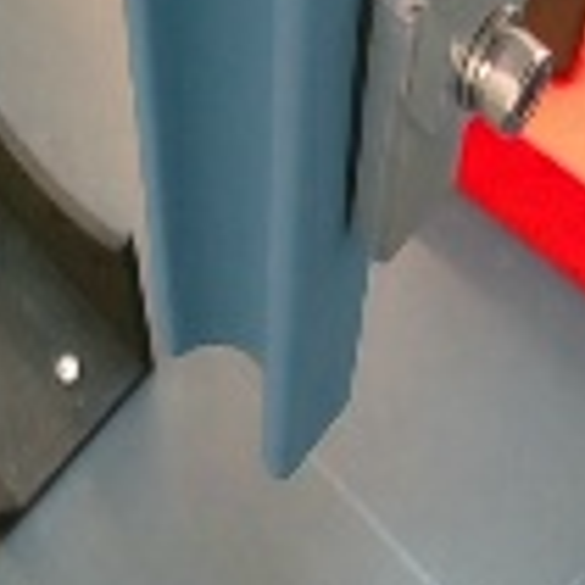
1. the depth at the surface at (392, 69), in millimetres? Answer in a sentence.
The camera is separated from the surface at (392, 69) by 108 millimetres.
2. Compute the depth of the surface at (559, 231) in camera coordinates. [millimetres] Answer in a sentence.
From the viewpoint of this photo, the surface at (559, 231) is 418 millimetres away.
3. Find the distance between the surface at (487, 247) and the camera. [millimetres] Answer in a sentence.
The surface at (487, 247) lies at roughly 438 millimetres from the camera.
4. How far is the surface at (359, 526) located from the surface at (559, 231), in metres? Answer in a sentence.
The distance of the surface at (359, 526) from the surface at (559, 231) is about 0.145 metres.
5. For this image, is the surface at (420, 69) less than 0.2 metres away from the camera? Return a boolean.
True
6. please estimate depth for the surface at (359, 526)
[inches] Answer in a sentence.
Along the camera's viewing axis, the surface at (359, 526) is 14.6 inches out.
